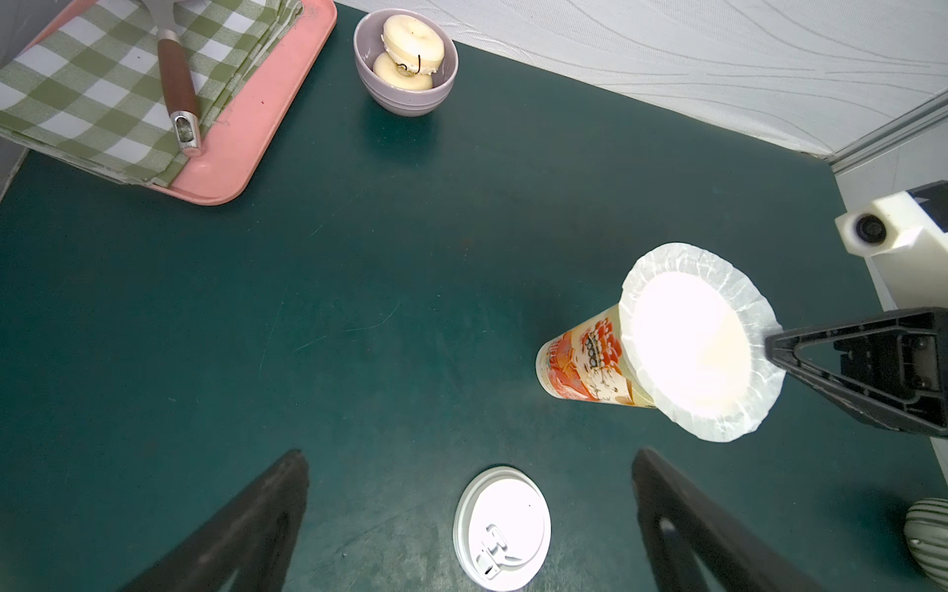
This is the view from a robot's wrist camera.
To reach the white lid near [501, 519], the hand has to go right.
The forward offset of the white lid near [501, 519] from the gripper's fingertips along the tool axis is 11.4 centimeters.
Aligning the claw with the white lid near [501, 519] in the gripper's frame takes 2.9 centimeters right and 21.7 centimeters down.
